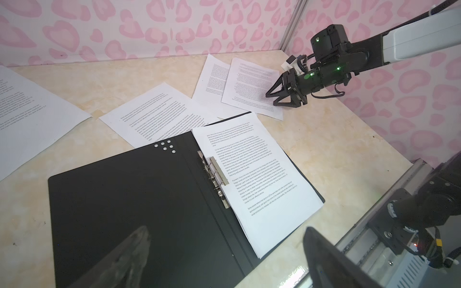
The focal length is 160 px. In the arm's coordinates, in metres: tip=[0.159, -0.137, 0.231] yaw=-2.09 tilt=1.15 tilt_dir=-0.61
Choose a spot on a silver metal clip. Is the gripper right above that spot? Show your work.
Silver metal clip: pixel (212, 174)
Spot straight below the gripper: (194, 266)
Offset right in the picture ≈ 0.020 m
Offset up in the picture ≈ 0.155 m
Picture right, in the arm's axes = (cos(yaw), sin(yaw)) = (cos(-2.09), sin(-2.09)) = (-0.496, -0.868)
Picture up, in the arm's axes = (-sin(yaw), cos(yaw)) = (0.868, -0.496)
Move = offset right * picture right + offset up * picture up = 0.020 * (-0.496, -0.868) + 0.155 * (0.868, -0.496) = (0.125, -0.094) m
Target = tip + move = (0.159, -0.137) + (0.125, -0.094) = (0.284, -0.231) m
Distance to move = sqrt(0.125^2 + (-0.094)^2) = 0.156 m
Lined up (within 0.02 m)? 0.156 >= 0.02, so no
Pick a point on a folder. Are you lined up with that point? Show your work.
Folder: pixel (167, 195)
Spot straight below the gripper: (194, 266)
Offset right in the picture ≈ -0.066 m
Offset up in the picture ≈ 0.105 m
Picture right, in the arm's axes = (cos(yaw), sin(yaw)) = (cos(-2.09), sin(-2.09)) = (-0.496, -0.868)
Picture up, in the arm's axes = (-sin(yaw), cos(yaw)) = (0.868, -0.496)
Move = offset right * picture right + offset up * picture up = -0.066 * (-0.496, -0.868) + 0.105 * (0.868, -0.496) = (0.124, 0.005) m
Target = tip + move = (0.159, -0.137) + (0.124, 0.005) = (0.283, -0.132) m
Distance to move = sqrt(0.124^2 + 0.005^2) = 0.124 m
Lined up (within 0.02 m)? 0.124 >= 0.02, so no
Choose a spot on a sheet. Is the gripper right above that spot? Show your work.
Sheet: pixel (162, 113)
Spot straight below the gripper: (194, 266)
Offset right in the picture ≈ -0.121 m
Offset up in the picture ≈ 0.313 m
Picture right, in the arm's axes = (cos(yaw), sin(yaw)) = (cos(-2.09), sin(-2.09)) = (-0.496, -0.868)
Picture up, in the arm's axes = (-sin(yaw), cos(yaw)) = (0.868, -0.496)
Move = offset right * picture right + offset up * picture up = -0.121 * (-0.496, -0.868) + 0.313 * (0.868, -0.496) = (0.332, -0.050) m
Target = tip + move = (0.159, -0.137) + (0.332, -0.050) = (0.491, -0.187) m
Distance to move = sqrt(0.332^2 + (-0.050)^2) = 0.336 m
Lined up (within 0.02 m)? 0.336 >= 0.02, so no
